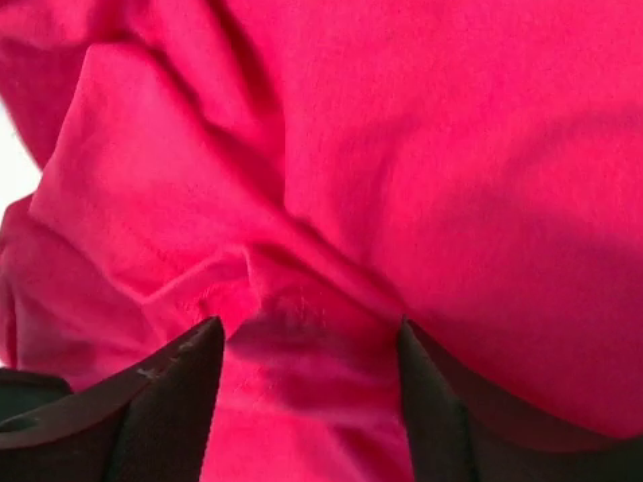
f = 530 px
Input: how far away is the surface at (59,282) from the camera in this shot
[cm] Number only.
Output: 20.8
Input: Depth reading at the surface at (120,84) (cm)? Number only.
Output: 17.5
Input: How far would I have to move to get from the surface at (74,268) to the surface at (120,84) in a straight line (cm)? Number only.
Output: 7.7
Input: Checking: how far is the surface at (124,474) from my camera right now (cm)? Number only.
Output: 7.8
